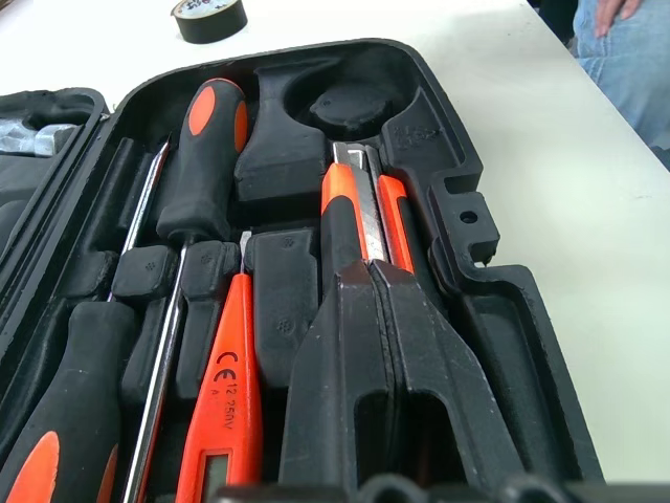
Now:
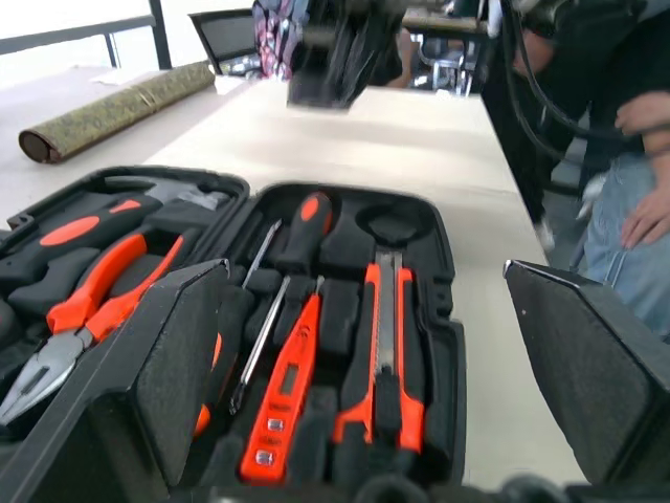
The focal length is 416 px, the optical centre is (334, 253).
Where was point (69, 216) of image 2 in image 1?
out of view
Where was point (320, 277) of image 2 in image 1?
[244, 232]
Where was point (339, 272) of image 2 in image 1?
[278, 210]
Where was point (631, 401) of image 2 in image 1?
on the gripper
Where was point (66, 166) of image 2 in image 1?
out of view
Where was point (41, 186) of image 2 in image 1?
out of view
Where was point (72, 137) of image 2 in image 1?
out of view
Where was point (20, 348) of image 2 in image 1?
out of view
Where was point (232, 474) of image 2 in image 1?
out of view
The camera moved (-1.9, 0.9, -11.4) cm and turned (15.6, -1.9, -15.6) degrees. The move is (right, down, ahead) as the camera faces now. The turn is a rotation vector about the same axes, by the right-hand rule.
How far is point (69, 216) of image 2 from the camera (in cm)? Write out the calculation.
In image 1: out of view, so can't triangulate
Estimated depth ≈ 29.7 cm
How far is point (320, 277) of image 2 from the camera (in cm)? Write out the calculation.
In image 1: (244, 232)
Lens distortion: small
Without the rotation = (244, 232) rotated by (-15.6, 1.9, 15.6) degrees = (250, 323)
Shift in x = 250 - 320 = -70 px
Pixels from centre = 250 - 334 = -84 px
Depth = (focal length * move right - pixels from centre * move ahead) / shift = (416 * (-1.9) - (-84) * (-11.4)) / (-70) = (-790.4 - 957.6) / (-70) = -1748 / (-70) = 25.0 cm
